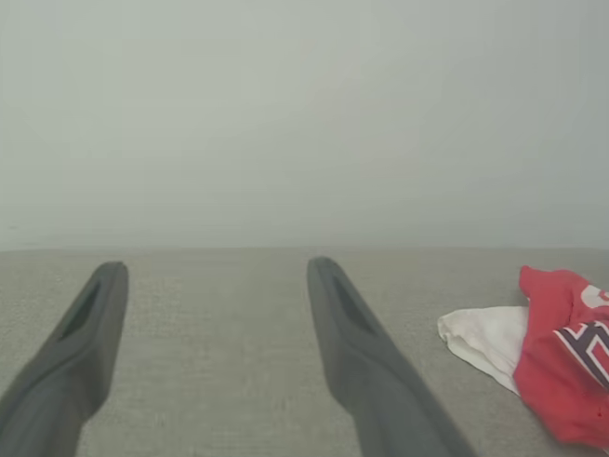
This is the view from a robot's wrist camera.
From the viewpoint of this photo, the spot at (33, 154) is 24.2 inches away.
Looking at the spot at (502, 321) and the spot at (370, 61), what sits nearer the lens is the spot at (502, 321).
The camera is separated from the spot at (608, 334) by 11.0 inches.
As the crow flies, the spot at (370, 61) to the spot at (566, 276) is 14.3 inches.
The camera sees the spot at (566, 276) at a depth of 15.1 inches.
